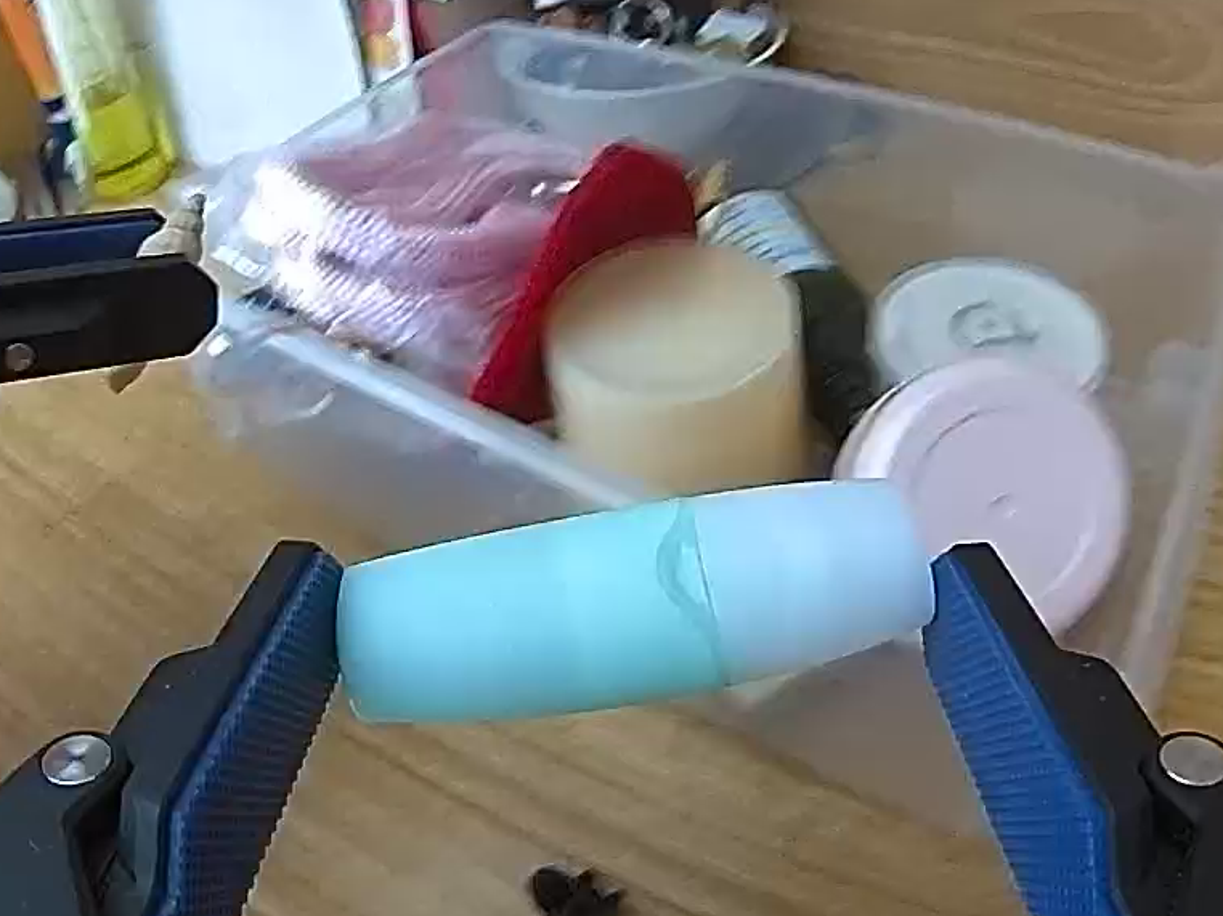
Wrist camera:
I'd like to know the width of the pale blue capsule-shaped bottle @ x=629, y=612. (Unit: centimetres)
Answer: 2.3
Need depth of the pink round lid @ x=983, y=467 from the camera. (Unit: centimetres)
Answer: 18.5
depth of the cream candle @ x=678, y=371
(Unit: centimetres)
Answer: 19.6
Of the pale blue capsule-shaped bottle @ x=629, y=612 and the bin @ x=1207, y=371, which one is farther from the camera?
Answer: bin
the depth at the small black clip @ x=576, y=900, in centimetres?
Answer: 16.5
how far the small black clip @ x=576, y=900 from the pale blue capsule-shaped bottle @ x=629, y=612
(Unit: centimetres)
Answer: 9.7
